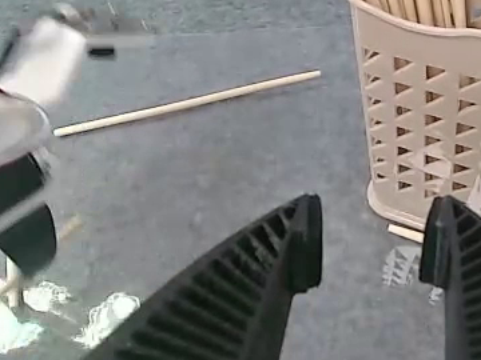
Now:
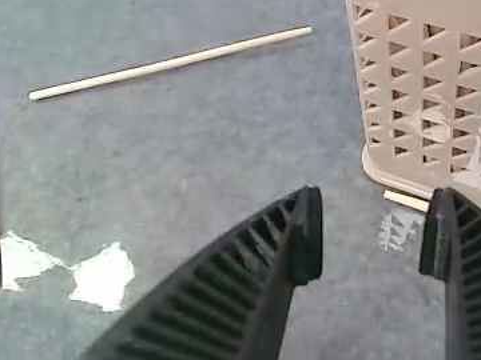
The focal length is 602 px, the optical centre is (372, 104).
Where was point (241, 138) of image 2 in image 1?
[253, 173]
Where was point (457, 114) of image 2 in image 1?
[457, 149]
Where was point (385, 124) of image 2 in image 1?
[390, 160]
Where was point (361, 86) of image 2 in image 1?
[368, 123]
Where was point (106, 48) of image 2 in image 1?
[127, 89]
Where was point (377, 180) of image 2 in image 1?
[382, 215]
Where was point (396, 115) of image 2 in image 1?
[400, 151]
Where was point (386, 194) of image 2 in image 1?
[390, 227]
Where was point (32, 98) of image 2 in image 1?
[57, 134]
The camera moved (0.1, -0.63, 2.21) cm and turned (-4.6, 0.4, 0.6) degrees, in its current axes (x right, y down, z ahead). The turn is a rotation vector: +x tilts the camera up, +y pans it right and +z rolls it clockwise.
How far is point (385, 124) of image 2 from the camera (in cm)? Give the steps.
Same point in image 1: (390, 160)
Lens distortion: small
Corrected for the turn = (390, 160) rotated by (4.6, -0.4, -0.6) degrees = (386, 111)
Shift in y = 111 - 124 = -13 px
Pixels from centre = 111 - 104 = 7 px
Depth = (focal length · move down - pixels from centre · move ahead) / shift = (602 · (-0.63) - 7 · 2.21) / (-13) = (-379.26 - 15.47) / (-13) = -394.73 / (-13) = 30.4 cm
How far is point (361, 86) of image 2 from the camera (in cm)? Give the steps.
Same point in image 1: (368, 123)
Lens distortion: small
Corrected for the turn = (368, 123) rotated by (4.6, -0.4, -0.6) degrees = (364, 75)
Shift in y = 75 - 86 = -11 px
Pixels from centre = 75 - 104 = -29 px
Depth = (focal length · move down - pixels from centre · move ahead) / shift = (602 · (-0.63) - (-29) · 2.21) / (-11) = (-379.26 - (-64.09)) / (-11) = -315.17 / (-11) = 28.7 cm
